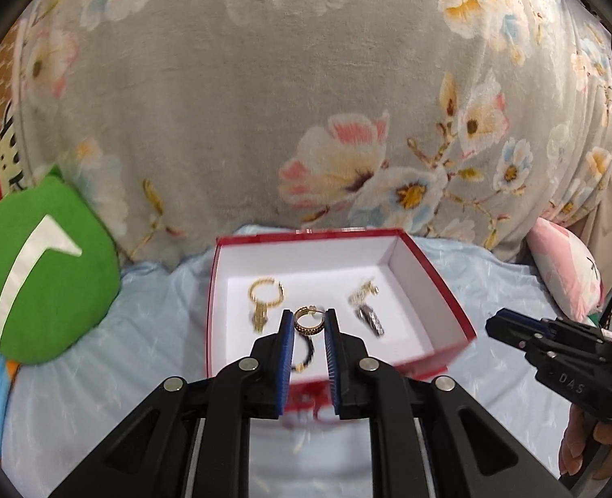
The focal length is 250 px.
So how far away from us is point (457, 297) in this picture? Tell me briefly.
From the viewpoint of this photo, point (457, 297) is 44.0 centimeters away.
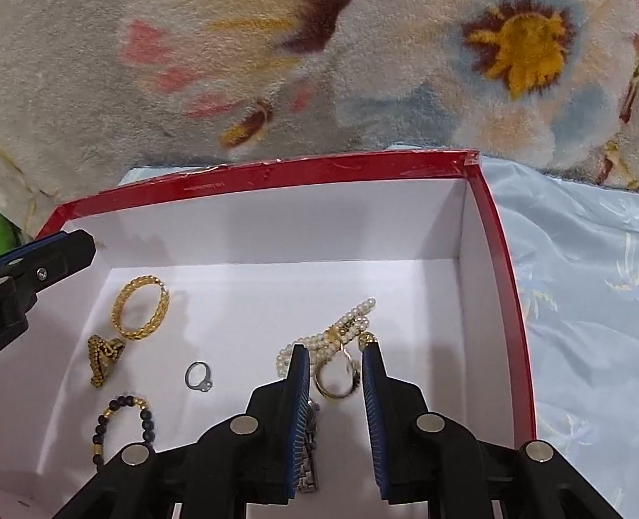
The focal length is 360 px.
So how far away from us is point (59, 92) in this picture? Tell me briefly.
From the viewpoint of this photo, point (59, 92) is 21.6 centimeters away.
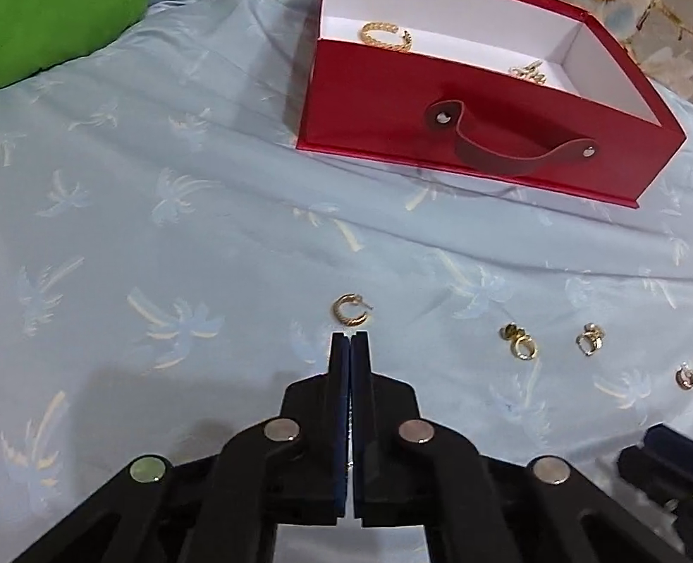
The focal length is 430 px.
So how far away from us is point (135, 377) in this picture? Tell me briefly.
From the viewpoint of this photo, point (135, 377) is 18.2 centimeters away.
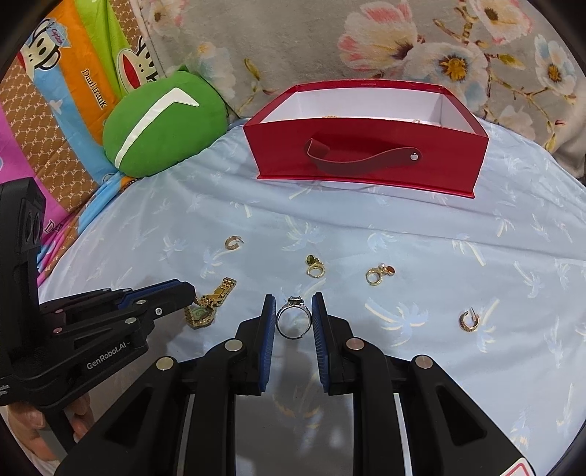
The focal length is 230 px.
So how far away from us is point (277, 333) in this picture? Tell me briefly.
From the viewpoint of this photo, point (277, 333) is 16.5 centimeters away.
